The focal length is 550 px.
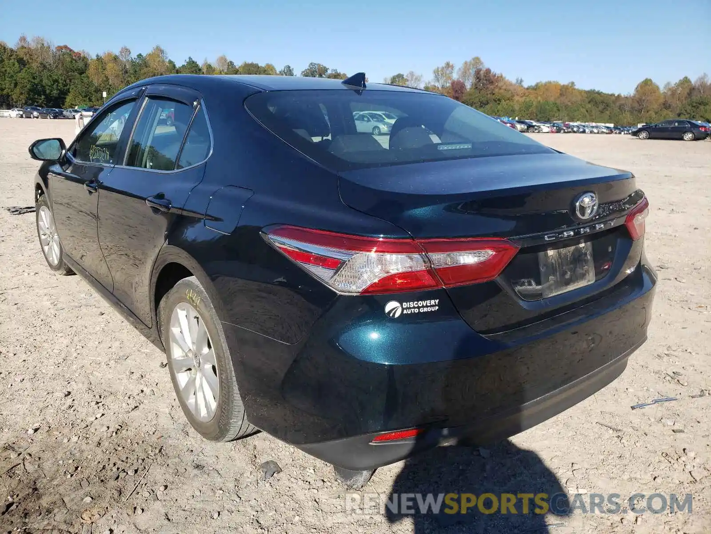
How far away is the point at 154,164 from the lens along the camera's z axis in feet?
9.80

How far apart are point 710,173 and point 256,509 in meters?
16.2

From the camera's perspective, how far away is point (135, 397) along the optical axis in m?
3.14

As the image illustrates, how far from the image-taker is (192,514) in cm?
225

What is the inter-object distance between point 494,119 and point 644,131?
44.8 metres

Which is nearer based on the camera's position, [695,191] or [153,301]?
[153,301]

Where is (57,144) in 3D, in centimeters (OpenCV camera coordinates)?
(-244, -100, 451)

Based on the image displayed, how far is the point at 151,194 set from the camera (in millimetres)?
2812

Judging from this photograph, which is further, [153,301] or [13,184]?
[13,184]

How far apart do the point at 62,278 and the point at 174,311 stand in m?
3.00

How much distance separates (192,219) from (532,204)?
1.44 m

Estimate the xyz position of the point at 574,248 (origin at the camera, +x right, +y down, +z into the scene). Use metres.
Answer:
(0.85, -0.07, 2.14)

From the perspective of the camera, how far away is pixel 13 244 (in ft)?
20.7

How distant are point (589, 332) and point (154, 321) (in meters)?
2.16

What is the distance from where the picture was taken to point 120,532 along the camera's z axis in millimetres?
2143

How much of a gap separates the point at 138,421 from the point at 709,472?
2.75m

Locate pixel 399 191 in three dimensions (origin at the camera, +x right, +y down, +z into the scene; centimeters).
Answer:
(15, -26, 192)

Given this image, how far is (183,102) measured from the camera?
2.92m

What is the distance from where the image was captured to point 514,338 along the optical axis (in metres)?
1.97

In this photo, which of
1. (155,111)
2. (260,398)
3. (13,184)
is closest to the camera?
(260,398)

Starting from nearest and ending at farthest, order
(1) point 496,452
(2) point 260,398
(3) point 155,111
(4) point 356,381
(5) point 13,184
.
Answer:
(4) point 356,381 → (2) point 260,398 → (1) point 496,452 → (3) point 155,111 → (5) point 13,184

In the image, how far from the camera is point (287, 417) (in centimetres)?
205

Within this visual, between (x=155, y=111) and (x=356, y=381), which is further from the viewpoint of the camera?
(x=155, y=111)
